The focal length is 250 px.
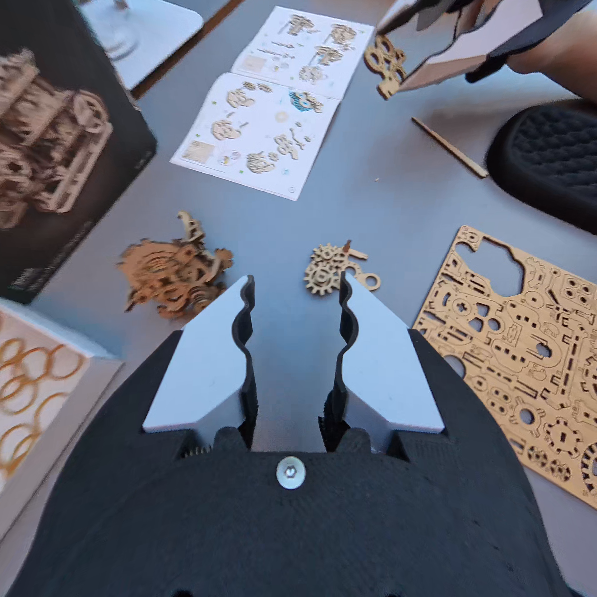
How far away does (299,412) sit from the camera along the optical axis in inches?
7.27

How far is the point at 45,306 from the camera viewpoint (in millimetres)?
211

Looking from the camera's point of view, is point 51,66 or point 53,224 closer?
point 51,66

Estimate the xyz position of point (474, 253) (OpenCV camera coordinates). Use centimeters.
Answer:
(16.0, -4.1, 22.8)

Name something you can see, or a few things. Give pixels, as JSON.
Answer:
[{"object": "small gear-covered wooden assembly", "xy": [336, 268]}]

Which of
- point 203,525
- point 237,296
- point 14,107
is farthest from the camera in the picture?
point 14,107

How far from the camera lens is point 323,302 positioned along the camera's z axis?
0.213m

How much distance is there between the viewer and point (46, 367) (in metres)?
0.193

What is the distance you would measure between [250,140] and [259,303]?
0.184 m

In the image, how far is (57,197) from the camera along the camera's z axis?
0.651 ft

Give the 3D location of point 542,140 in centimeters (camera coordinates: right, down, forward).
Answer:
(24.1, -15.6, 24.8)

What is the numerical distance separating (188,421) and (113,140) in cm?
26.7

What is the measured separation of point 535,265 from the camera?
0.220m

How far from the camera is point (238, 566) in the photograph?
3.9 cm

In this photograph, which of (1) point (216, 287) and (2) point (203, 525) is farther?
(1) point (216, 287)

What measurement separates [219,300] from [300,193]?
0.180 m

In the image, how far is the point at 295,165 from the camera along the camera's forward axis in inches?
10.23

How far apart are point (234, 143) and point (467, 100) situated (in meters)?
0.276
